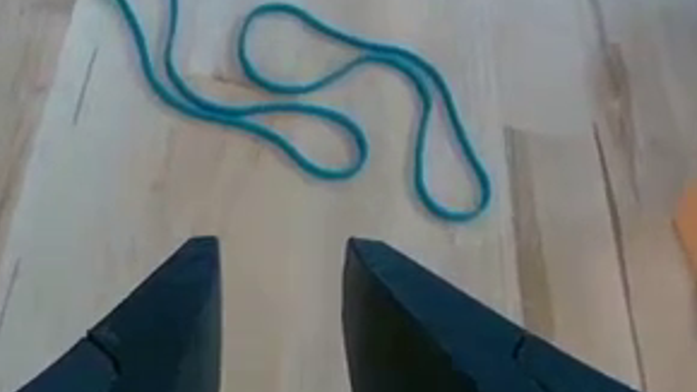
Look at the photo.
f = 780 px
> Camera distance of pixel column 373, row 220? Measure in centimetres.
28.5 centimetres.
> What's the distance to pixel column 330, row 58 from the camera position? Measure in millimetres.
312 millimetres.
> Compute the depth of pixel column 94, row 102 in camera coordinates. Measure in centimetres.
26.2 centimetres.
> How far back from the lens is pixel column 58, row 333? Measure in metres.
0.222 metres.
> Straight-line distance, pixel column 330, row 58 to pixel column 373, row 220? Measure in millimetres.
70 millimetres.
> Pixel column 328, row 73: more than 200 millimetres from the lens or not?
Yes.
